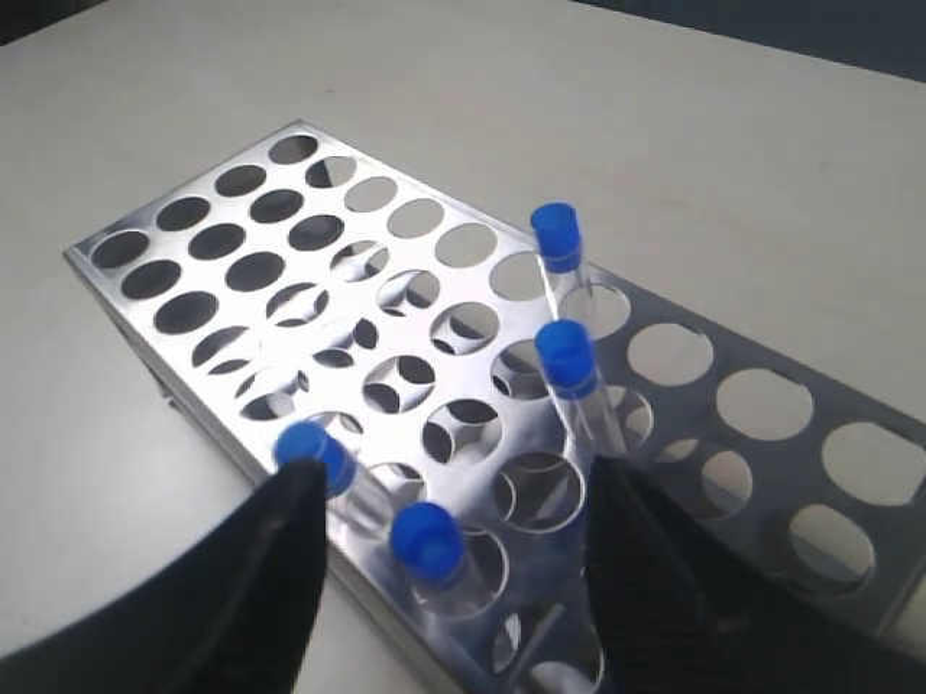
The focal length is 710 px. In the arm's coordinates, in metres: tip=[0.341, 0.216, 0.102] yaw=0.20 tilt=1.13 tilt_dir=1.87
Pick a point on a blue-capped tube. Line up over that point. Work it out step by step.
Blue-capped tube: at (565, 343)
Where the gripper would land: (469, 539)
Offset right in the image ≈ 0.022 m
Offset up in the image ≈ 0.038 m
Image right, in the arm's axes = (cos(yaw), sin(yaw)) = (cos(0.20), sin(0.20)) = (0.980, 0.199)
Image up, in the arm's axes = (-sin(yaw), cos(yaw)) = (-0.199, 0.980)
Move = offset right × image right + offset up × image up = 0.022 × (0.980, 0.199) + 0.038 × (-0.199, 0.980) = (0.014, 0.042) m
Target = tip + move = (0.341, 0.216) + (0.014, 0.042) = (0.355, 0.258) m
Distance to move = √(0.014² + 0.042²) = 0.044 m
Lined up to begin with (within 0.02 m)? 0.044 ≥ 0.02, so no
